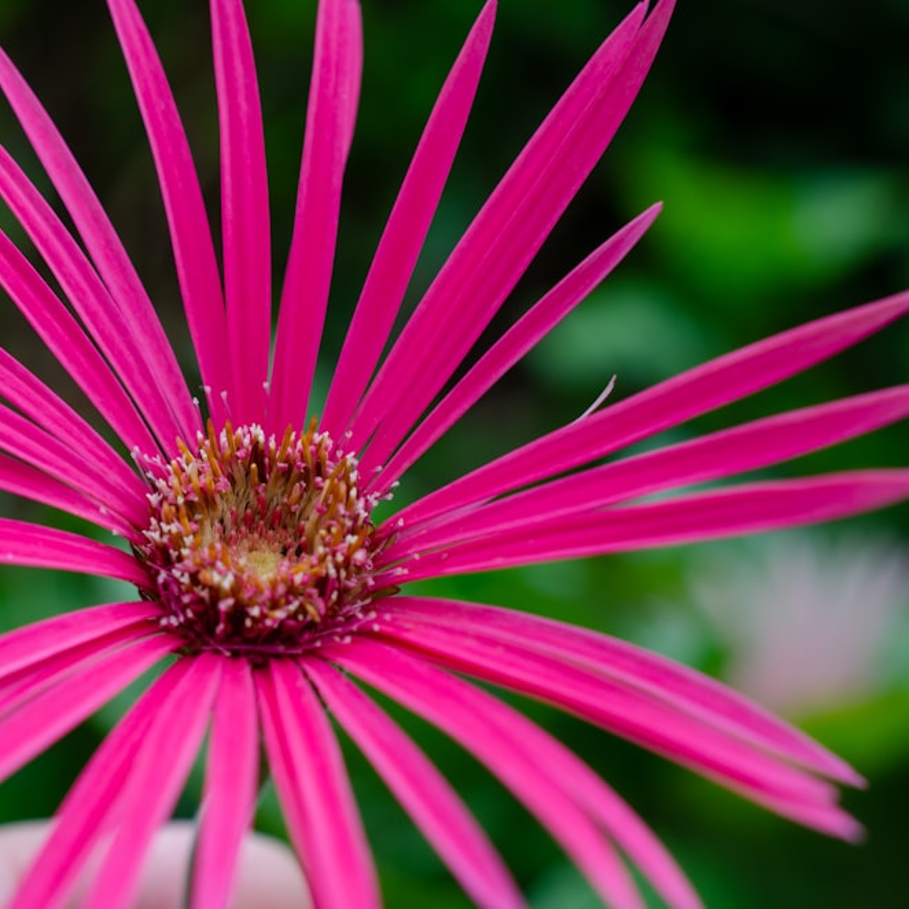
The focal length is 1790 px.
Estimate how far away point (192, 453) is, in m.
0.156
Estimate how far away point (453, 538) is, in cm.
14.4
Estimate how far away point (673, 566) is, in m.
0.231
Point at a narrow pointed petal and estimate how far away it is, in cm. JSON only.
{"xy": [687, 521], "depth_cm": 12.8}
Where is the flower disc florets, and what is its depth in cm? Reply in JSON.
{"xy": [260, 541], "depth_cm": 15.9}
